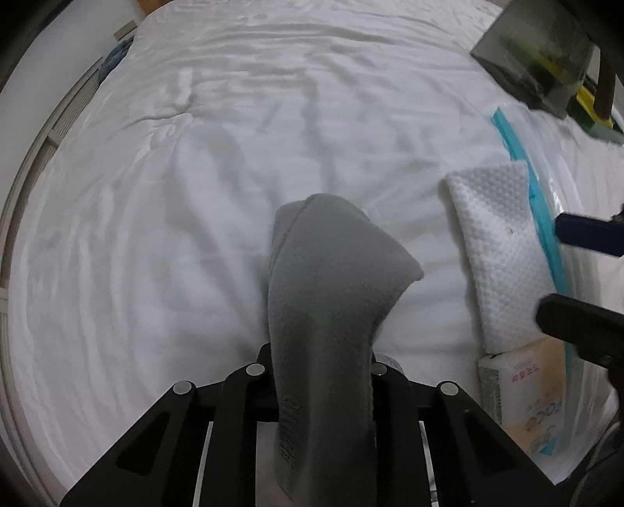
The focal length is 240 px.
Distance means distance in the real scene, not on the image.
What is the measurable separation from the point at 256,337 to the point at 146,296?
6.5 centimetres

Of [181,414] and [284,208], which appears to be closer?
[181,414]

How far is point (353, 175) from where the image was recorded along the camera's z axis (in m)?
0.116

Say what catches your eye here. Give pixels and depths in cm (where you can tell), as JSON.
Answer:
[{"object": "grey sock", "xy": [328, 281]}, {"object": "cloth", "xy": [495, 250], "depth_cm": 9.6}]

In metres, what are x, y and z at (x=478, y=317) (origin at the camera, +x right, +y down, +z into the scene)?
(0.080, 0.026, 0.096)

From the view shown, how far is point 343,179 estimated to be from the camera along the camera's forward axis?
11.5 centimetres

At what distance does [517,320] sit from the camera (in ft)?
0.269

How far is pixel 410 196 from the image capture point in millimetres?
112

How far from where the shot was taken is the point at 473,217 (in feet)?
0.335

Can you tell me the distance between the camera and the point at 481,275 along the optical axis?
9.7 cm

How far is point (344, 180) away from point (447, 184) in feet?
0.186

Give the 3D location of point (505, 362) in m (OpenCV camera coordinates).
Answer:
(0.087, 0.044, 0.077)

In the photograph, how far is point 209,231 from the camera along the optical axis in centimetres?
10.7

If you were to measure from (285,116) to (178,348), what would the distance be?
0.142 metres

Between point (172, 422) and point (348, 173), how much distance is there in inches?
4.96

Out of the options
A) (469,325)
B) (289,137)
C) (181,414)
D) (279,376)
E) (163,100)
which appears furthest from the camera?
(163,100)

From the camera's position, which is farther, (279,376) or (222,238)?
(222,238)

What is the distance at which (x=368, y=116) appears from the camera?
12.3cm
